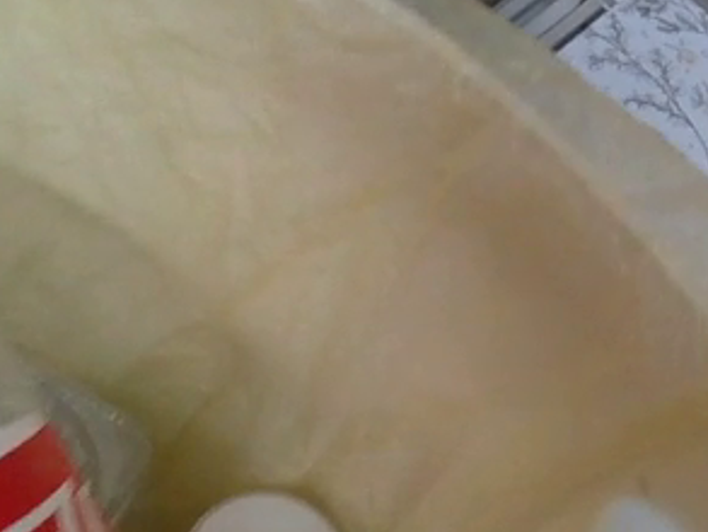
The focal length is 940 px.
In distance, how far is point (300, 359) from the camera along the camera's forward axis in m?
0.18

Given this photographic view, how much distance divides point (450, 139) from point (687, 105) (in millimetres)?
458

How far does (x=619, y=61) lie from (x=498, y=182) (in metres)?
0.45

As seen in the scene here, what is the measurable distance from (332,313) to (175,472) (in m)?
0.09

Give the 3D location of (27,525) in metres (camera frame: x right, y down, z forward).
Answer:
(-0.037, 0.030, 0.111)

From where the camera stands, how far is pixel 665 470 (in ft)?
0.38

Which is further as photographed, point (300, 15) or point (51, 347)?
point (51, 347)

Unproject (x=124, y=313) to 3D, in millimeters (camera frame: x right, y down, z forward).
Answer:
(-46, 10, 199)

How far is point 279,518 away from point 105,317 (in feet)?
0.19

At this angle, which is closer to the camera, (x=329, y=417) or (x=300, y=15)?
(x=300, y=15)

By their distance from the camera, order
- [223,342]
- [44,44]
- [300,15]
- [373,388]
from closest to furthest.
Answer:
[300,15] < [44,44] < [373,388] < [223,342]

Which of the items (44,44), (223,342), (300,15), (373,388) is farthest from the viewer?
(223,342)

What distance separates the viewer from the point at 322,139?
136 millimetres

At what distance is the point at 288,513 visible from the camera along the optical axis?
21.2 centimetres

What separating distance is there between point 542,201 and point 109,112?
0.07m

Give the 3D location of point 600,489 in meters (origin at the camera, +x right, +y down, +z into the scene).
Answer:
(0.035, 0.032, 0.130)

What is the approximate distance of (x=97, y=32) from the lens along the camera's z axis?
0.467 feet

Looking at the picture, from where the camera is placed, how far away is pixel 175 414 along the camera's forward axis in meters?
0.22

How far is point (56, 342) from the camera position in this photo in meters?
0.21

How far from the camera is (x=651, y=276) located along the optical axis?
10.9cm

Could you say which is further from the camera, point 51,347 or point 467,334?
point 51,347

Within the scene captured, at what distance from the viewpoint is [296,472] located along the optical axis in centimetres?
20.8
